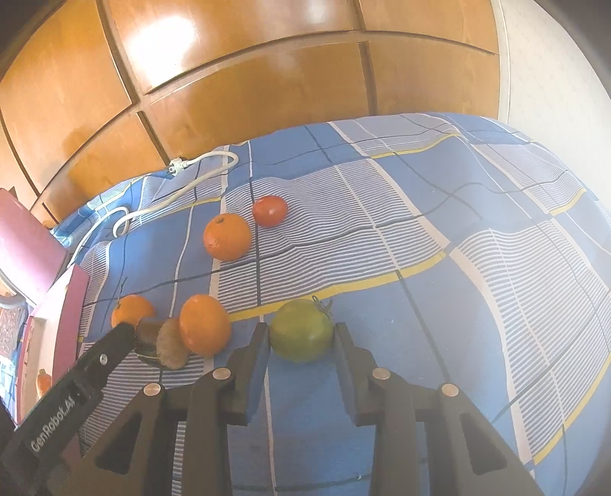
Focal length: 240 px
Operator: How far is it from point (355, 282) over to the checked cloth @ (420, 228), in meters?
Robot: 0.070m
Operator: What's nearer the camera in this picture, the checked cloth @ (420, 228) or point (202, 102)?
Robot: The checked cloth @ (420, 228)
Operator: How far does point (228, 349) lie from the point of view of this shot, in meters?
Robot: 0.136m
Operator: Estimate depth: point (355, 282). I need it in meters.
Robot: 0.147m
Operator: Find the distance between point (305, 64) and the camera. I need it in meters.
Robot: 0.275m
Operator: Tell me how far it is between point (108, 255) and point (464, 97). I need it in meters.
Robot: 0.706m
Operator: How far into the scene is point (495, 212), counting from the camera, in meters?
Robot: 0.141m
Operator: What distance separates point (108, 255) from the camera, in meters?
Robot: 0.227m
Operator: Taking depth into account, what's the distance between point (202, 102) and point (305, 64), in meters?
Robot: 0.178m
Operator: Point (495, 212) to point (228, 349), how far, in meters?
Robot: 0.228m
